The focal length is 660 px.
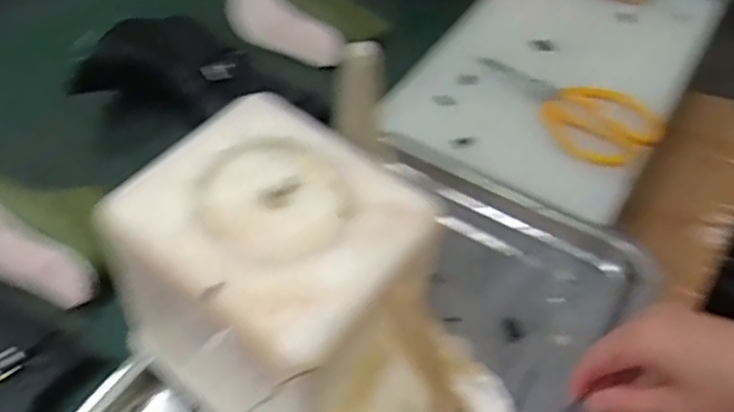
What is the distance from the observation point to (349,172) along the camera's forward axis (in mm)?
375

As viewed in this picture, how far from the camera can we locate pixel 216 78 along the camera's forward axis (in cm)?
69.5

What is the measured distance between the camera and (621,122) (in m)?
0.651

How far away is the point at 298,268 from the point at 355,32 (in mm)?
486

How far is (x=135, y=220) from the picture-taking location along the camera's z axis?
1.173 feet

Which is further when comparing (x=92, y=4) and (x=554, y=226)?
(x=92, y=4)

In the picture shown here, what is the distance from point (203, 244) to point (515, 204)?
12.45 inches

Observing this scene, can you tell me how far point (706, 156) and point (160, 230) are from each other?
79.4cm

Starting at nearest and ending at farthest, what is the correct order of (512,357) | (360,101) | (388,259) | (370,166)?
(388,259), (370,166), (360,101), (512,357)

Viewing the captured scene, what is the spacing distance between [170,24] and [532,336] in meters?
0.470

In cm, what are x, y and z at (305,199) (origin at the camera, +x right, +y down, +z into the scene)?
(-3.4, -0.4, 36.0)

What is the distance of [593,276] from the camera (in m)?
0.539

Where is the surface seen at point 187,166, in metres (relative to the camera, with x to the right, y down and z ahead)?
(-0.100, -0.022, 0.365)

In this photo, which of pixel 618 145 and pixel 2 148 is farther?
pixel 2 148

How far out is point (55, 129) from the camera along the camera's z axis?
983 mm

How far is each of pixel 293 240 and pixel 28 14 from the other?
78.3 cm

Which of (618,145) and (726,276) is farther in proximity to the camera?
(726,276)

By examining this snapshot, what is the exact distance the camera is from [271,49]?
2.622ft

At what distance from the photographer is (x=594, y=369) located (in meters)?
0.383

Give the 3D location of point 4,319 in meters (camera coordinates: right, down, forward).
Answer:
(-0.287, 0.090, 0.522)

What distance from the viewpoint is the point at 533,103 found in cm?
66.5

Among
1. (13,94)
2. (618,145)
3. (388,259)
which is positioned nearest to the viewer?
(388,259)

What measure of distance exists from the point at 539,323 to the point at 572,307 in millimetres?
30
